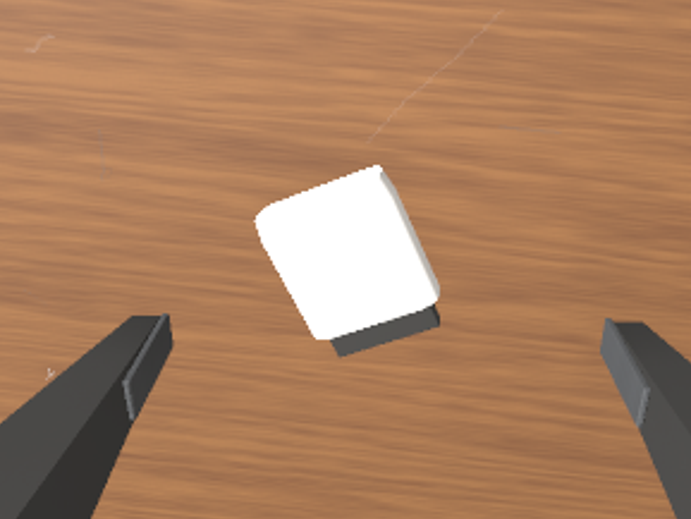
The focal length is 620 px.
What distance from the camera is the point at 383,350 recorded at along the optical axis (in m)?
0.17

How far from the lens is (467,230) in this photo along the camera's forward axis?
0.15 metres

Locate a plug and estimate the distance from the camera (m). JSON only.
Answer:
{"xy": [352, 261], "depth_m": 0.147}

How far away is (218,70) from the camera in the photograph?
0.450ft

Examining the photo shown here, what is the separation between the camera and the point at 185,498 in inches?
8.22

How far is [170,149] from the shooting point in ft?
0.49

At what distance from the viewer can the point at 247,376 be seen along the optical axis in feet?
0.59

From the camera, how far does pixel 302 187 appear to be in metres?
0.15

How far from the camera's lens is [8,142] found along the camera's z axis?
6.00 inches
